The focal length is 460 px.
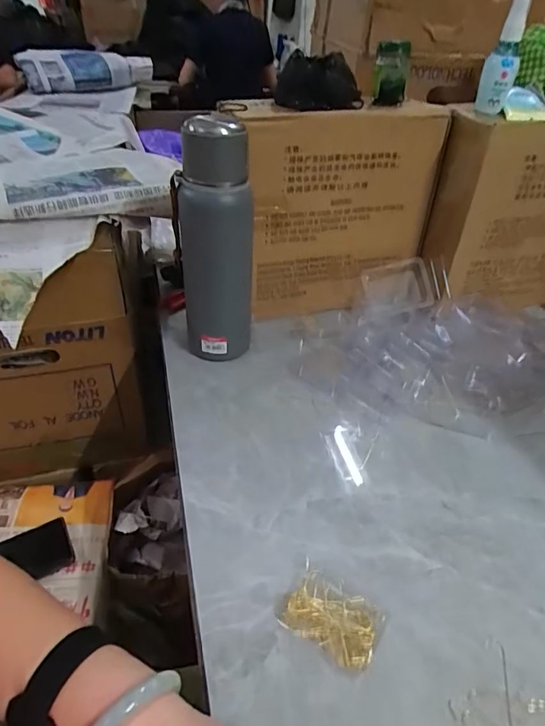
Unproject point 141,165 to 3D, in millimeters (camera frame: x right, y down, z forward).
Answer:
(-212, -318, 745)

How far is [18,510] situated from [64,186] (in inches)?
19.58

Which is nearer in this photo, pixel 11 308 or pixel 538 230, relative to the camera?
pixel 11 308

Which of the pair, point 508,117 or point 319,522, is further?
point 508,117

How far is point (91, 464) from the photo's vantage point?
0.884m

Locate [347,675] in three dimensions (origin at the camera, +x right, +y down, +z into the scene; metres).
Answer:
(0.052, 0.216, 0.321)

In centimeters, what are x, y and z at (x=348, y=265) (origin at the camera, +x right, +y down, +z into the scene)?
(11.0, -14.1, 66.9)

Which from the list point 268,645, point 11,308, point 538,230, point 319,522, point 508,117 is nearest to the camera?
point 268,645

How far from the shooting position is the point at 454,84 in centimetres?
78.2

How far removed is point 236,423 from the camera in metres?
0.527

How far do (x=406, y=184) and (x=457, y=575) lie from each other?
48.8cm

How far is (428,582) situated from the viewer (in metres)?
0.384

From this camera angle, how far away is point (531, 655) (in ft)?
1.128

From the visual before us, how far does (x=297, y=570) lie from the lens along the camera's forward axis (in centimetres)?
38.0

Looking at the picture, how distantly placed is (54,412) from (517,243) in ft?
2.550

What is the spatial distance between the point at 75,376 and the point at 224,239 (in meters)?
0.368

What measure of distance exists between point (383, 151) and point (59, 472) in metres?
0.776

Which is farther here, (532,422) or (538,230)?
(538,230)

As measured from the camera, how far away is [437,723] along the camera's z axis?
0.306 meters

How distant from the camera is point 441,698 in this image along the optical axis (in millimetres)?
318

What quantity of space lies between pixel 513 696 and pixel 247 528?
229mm

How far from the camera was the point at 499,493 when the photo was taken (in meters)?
0.460

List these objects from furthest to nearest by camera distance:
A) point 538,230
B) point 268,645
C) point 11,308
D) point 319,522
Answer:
point 538,230
point 11,308
point 319,522
point 268,645
